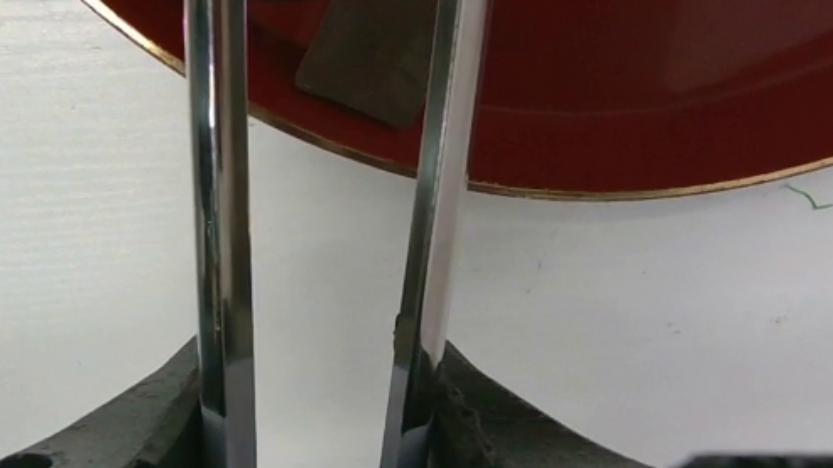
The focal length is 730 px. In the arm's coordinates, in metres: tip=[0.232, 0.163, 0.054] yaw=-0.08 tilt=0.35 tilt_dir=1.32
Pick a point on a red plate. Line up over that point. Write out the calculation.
Red plate: at (769, 4)
Where the gripper would land: (308, 211)
Error right in the image: about 0.103 m
Error up in the image: about 0.053 m
Image right, in the arm's axes = (cos(yaw), sin(yaw)) = (cos(-0.08), sin(-0.08)) = (0.997, -0.080)
Image up, in the arm's axes = (-sin(yaw), cos(yaw)) = (0.080, 0.997)
Move = error right * image right + error up * image up = 0.103 * (0.997, -0.080) + 0.053 * (0.080, 0.997) = (0.107, 0.045) m
New position = tip + move = (0.232, 0.163) + (0.107, 0.045) = (0.339, 0.208) m
Length of the move = sqrt(0.107^2 + 0.045^2) = 0.116 m
Lined up to begin with (within 0.02 m)? 0.116 >= 0.02, so no
